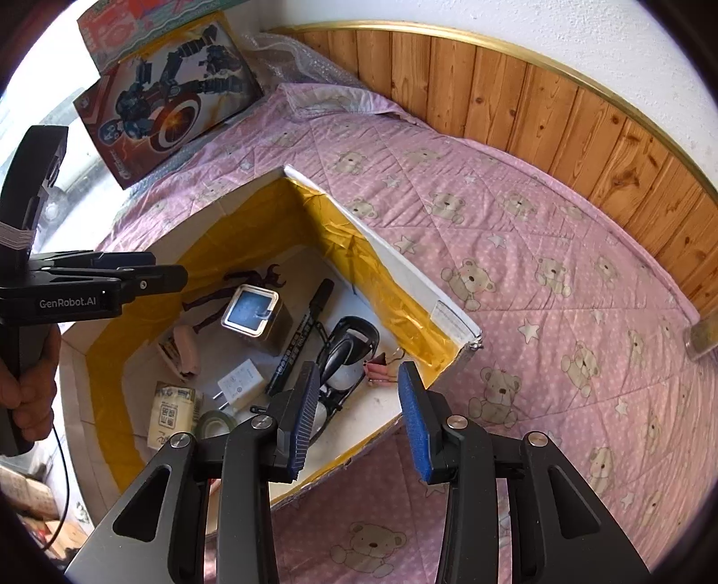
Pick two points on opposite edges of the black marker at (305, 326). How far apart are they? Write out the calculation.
True size: about 13.2 cm
Edges: (270, 396), (330, 279)
Size in the image = sqrt((330 - 270)^2 + (396 - 279)^2) = 131 px
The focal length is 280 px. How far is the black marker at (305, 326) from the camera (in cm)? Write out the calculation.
Depth = focal length * true size / size in the image = 280 * 13.2 / 131 = 28.2 cm
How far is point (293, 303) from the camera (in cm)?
29.3
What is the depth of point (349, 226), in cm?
19.9
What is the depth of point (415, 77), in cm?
41.2
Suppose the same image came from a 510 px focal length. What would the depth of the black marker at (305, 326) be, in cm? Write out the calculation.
Depth = focal length * true size / size in the image = 510 * 13.2 / 131 = 51.4 cm
